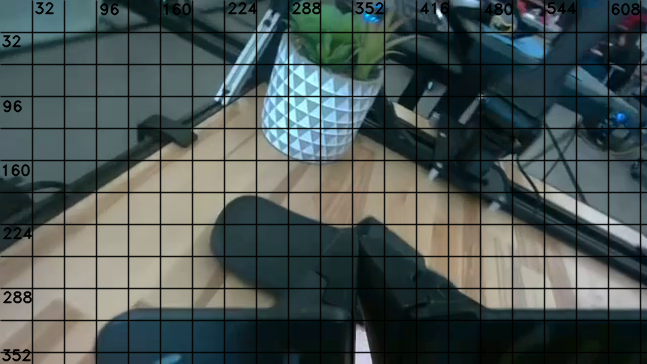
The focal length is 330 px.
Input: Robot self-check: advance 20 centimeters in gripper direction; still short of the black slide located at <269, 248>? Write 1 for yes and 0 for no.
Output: 0
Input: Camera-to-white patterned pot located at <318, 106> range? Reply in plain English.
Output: The camera is separated from the white patterned pot located at <318, 106> by 36.6 centimeters.
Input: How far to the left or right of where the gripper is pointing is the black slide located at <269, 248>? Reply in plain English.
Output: Laterally, the black slide located at <269, 248> lies away from the gripper tips by 5.8 centimeters left.
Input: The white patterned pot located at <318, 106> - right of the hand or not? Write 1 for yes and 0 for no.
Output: 0
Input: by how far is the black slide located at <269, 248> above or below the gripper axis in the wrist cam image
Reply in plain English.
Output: In the wrist camera image, the vertical offset of the black slide located at <269, 248> from the gripper's pointing line is 9.2 centimeters down.
